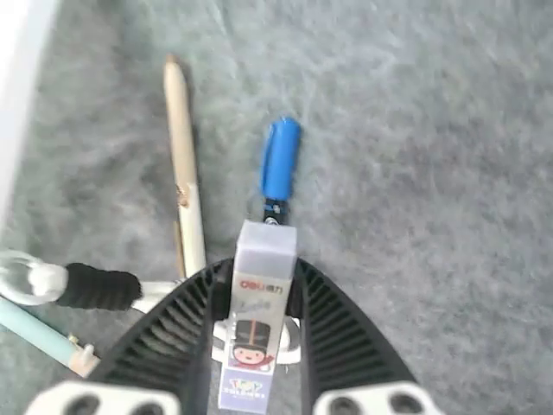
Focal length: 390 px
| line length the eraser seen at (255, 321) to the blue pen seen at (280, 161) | 9.6 centimeters |
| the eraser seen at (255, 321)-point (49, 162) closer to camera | the eraser seen at (255, 321) |
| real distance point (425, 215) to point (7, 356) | 26.3 centimeters |
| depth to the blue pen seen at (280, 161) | 19.6 centimeters |
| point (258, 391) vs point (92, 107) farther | point (92, 107) |
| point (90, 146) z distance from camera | 21.8 centimeters |
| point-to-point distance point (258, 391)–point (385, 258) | 9.8 centimeters |
